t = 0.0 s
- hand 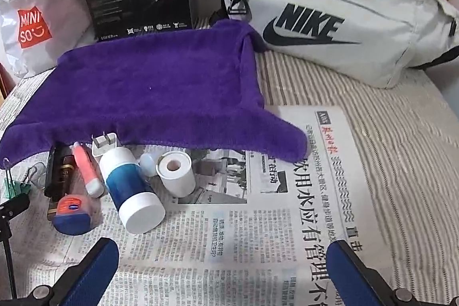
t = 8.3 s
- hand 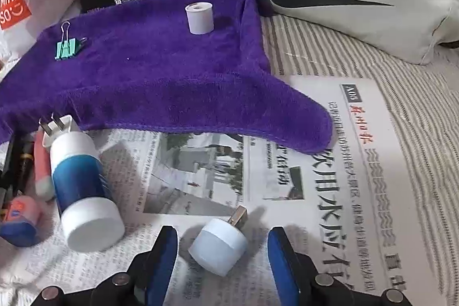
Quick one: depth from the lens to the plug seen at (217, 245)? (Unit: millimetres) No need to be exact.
108 mm
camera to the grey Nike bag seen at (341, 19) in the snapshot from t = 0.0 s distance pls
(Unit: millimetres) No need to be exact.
247 mm
